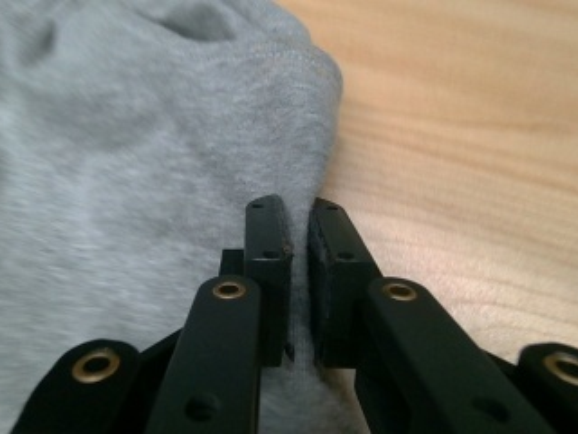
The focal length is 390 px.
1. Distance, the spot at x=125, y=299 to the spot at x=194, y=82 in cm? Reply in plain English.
roughly 8.4 cm
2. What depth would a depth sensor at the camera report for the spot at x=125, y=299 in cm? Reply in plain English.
It's about 10.0 cm away.
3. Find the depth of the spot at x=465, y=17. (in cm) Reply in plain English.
Somewhere near 16.8 cm.
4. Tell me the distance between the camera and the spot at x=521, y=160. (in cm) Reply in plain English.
13.9 cm or so.
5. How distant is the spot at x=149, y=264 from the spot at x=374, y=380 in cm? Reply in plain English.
About 6.5 cm apart.
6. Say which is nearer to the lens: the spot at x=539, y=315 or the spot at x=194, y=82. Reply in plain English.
That's the spot at x=539, y=315.
